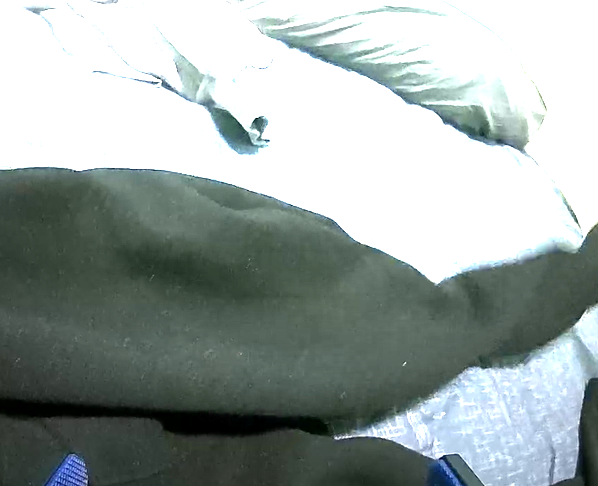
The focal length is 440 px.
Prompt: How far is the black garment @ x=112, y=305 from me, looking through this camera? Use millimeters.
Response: Around 158 mm

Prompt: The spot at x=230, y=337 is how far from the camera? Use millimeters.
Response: Around 182 mm

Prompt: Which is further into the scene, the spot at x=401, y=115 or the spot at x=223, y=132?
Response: The spot at x=401, y=115

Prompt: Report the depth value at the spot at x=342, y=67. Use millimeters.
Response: Around 830 mm

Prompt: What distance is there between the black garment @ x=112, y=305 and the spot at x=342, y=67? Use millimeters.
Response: Around 792 mm

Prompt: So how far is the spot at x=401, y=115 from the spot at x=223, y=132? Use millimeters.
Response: Around 489 mm

